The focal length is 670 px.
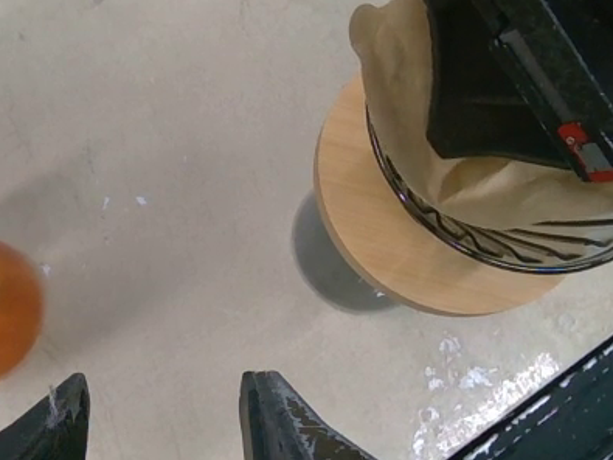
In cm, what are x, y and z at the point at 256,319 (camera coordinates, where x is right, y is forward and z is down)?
(-3.1, 40.0, 5.4)

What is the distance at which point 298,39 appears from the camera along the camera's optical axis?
455 millimetres

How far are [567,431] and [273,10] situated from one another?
0.323 metres

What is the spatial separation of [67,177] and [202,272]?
103 millimetres

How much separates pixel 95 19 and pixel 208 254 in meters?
0.175

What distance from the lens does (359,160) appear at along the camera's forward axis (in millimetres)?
281

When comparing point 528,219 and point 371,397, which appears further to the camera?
point 371,397

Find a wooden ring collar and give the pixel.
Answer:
(385, 227)

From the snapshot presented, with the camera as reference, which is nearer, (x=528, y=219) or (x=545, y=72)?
(x=545, y=72)

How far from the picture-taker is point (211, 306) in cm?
39.7

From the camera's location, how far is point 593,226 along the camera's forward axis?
0.222 metres

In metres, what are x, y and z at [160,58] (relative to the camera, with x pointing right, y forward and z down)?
(-0.096, 0.434, -0.112)

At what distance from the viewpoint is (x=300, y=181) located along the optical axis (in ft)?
1.406

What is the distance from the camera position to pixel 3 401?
1.180ft

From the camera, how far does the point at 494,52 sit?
0.179 m

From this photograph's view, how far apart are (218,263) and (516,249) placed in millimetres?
213

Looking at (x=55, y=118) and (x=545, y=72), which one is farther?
(x=55, y=118)

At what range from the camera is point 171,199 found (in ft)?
1.345
